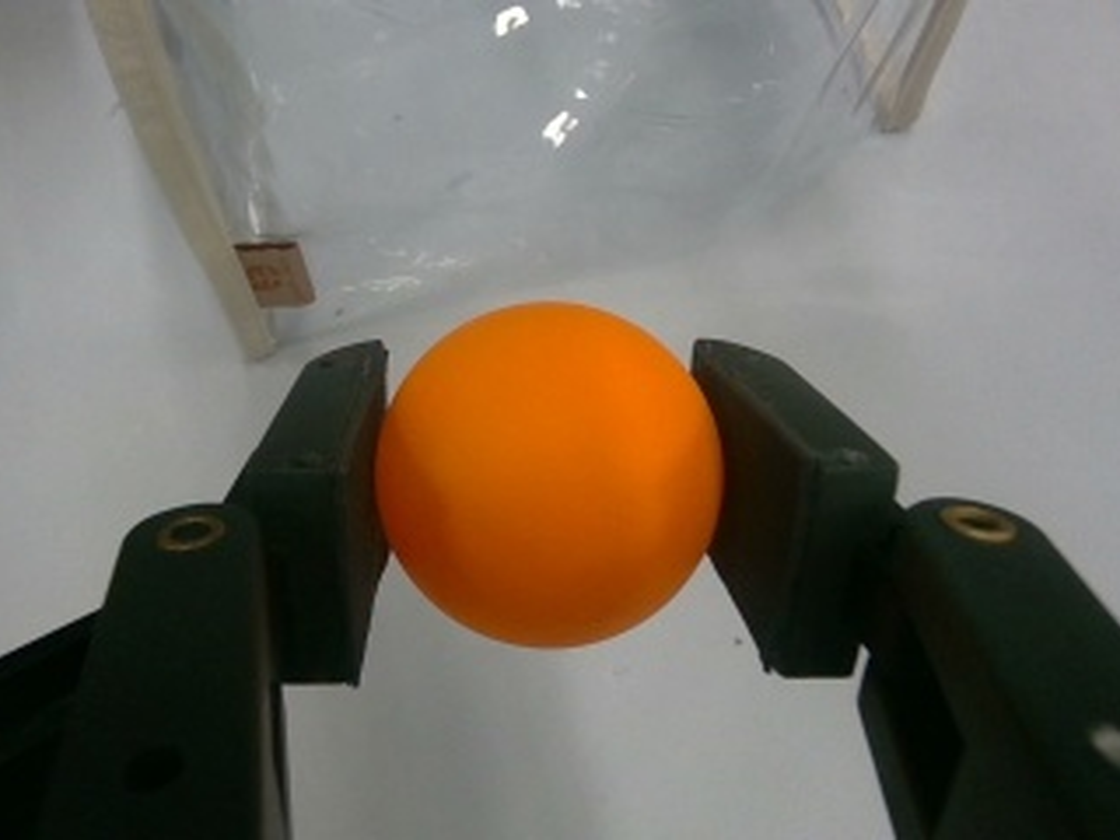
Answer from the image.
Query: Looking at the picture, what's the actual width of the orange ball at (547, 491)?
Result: Close to 4.1cm.
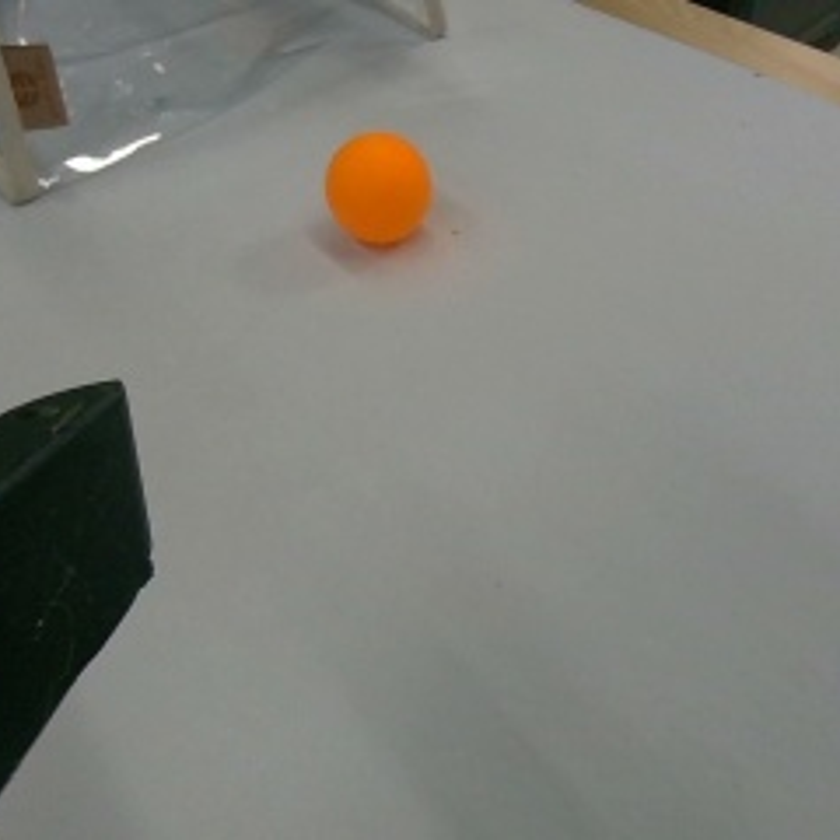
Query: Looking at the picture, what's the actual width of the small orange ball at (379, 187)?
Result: Close to 4.0cm.
